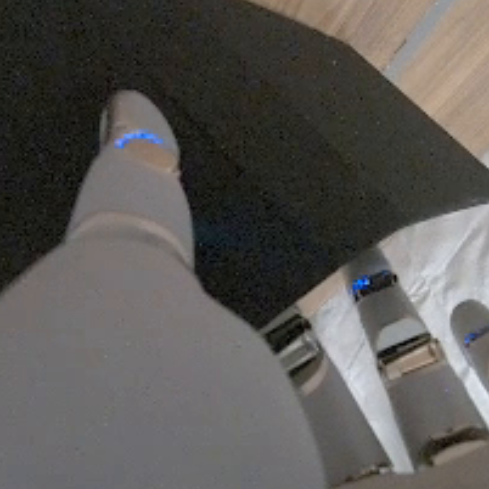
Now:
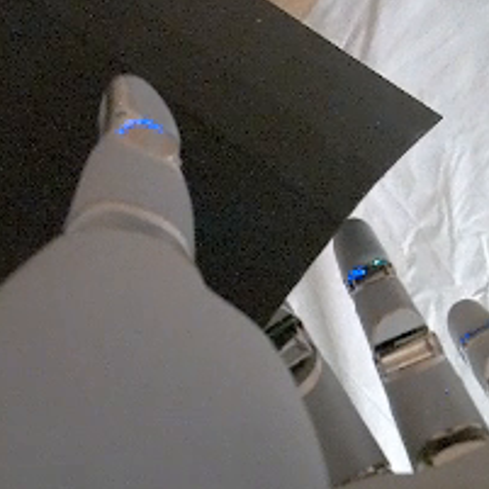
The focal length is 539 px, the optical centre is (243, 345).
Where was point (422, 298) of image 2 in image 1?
out of view
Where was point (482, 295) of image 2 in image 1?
out of view
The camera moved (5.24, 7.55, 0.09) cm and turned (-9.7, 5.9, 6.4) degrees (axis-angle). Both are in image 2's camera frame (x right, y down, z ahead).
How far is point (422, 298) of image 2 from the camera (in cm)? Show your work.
In image 1: out of view, so can't triangulate
Depth by eye ≈ 65.0 cm
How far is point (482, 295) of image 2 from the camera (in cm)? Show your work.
In image 1: out of view, so can't triangulate
Depth by eye ≈ 59.9 cm
